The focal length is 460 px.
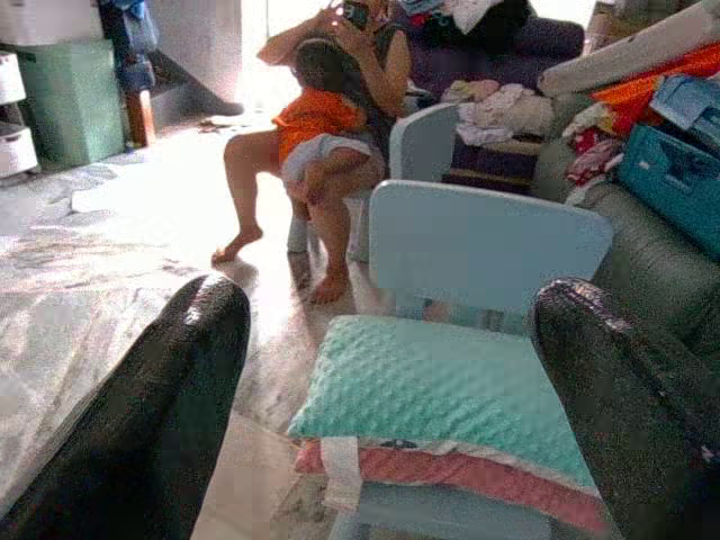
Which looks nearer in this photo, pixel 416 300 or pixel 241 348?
pixel 241 348

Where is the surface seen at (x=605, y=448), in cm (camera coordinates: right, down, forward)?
(4.1, 3.1, 7.8)

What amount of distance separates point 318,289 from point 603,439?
145.2cm

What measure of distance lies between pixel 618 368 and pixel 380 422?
1.823 ft

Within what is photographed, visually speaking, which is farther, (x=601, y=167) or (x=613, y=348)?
(x=601, y=167)

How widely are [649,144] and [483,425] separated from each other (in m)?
1.12

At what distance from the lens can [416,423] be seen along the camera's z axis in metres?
0.60

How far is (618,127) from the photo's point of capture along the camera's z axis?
1.45 m

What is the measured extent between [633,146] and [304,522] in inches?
53.38

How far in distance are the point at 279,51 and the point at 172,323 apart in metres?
1.57

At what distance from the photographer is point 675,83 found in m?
1.28

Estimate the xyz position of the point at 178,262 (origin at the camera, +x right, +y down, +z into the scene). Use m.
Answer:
(-0.656, -0.017, 1.618)

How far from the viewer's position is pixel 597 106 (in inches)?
62.20

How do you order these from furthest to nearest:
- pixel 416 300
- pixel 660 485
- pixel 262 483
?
1. pixel 262 483
2. pixel 416 300
3. pixel 660 485

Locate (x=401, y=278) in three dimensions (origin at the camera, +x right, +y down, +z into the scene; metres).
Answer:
(0.060, 0.018, 0.770)

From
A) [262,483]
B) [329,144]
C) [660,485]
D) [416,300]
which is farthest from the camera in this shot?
[329,144]

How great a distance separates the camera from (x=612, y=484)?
3.05 inches

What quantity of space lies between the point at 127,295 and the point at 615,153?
1.62 meters

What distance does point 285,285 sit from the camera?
5.152 ft

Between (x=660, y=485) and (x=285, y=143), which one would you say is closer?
(x=660, y=485)

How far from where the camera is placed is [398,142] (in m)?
1.01

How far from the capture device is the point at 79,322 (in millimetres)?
1317

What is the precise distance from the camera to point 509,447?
574mm
